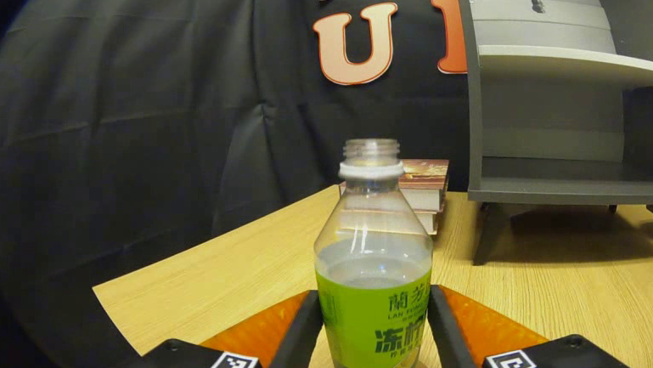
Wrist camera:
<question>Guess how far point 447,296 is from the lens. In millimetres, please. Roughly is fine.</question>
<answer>approximately 123 mm</answer>
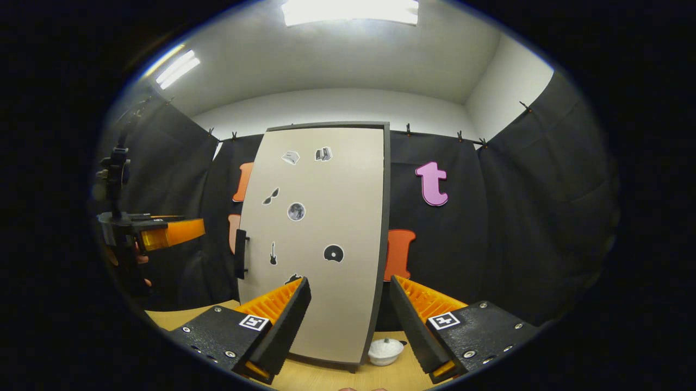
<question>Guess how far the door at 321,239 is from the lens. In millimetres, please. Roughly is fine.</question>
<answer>approximately 384 mm</answer>
